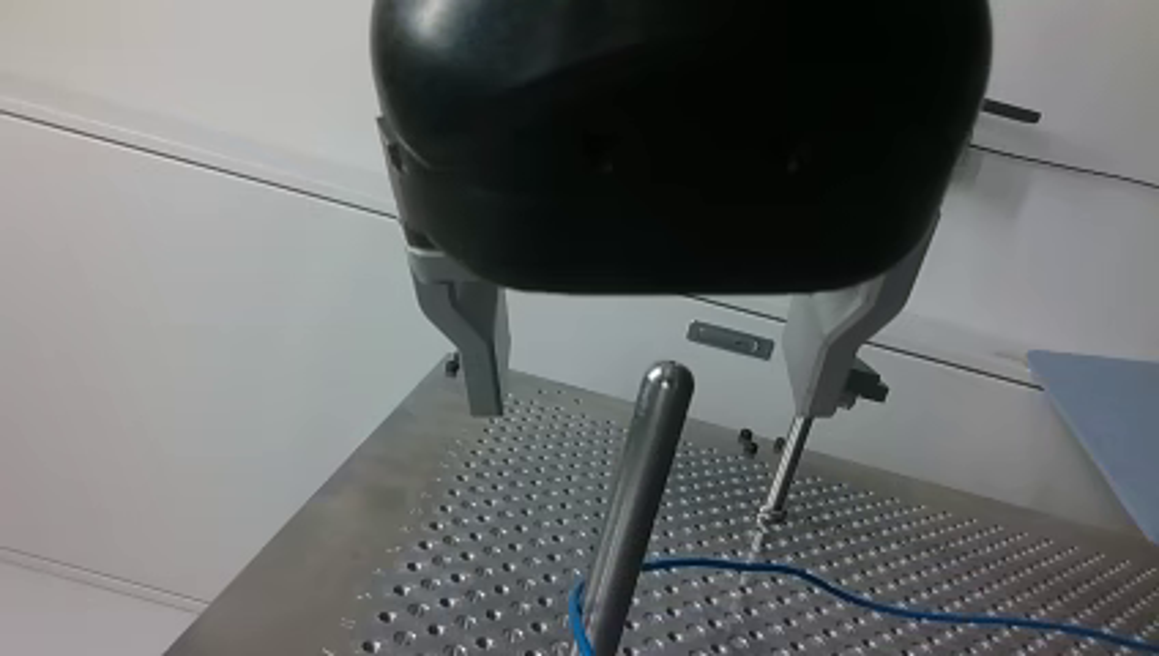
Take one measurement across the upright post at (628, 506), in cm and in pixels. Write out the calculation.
True size ~ 1.1 cm
Edges: (611, 501), (655, 514)
Size in pixels = sqrt((655 - 611)**2 + (514 - 501)**2) = 46 px
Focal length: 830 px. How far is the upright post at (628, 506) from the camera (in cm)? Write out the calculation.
Depth = focal length * true size / size in pixels = 830 * 1.1 / 46 = 19.8 cm
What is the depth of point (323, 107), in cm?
112.2
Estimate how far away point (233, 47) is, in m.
1.115
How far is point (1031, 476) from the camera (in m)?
1.117
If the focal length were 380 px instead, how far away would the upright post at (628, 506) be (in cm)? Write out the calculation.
Depth = focal length * true size / size in pixels = 380 * 1.1 / 46 = 9.1 cm
